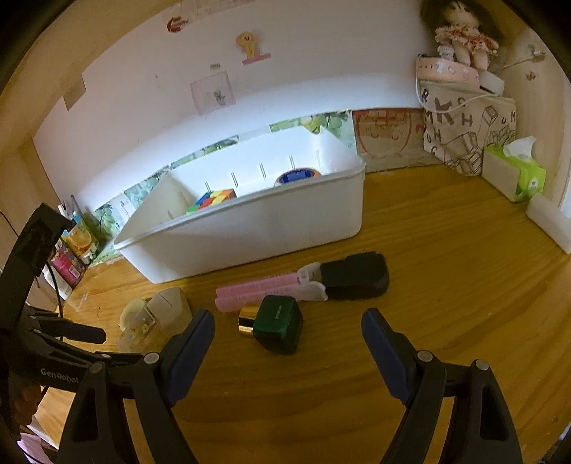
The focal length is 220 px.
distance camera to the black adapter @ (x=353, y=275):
0.177 meters
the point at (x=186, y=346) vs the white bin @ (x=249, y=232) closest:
the point at (x=186, y=346)
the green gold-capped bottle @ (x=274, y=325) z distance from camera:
0.146 meters
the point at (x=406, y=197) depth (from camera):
0.272 meters
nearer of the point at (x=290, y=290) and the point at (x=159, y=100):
the point at (x=290, y=290)
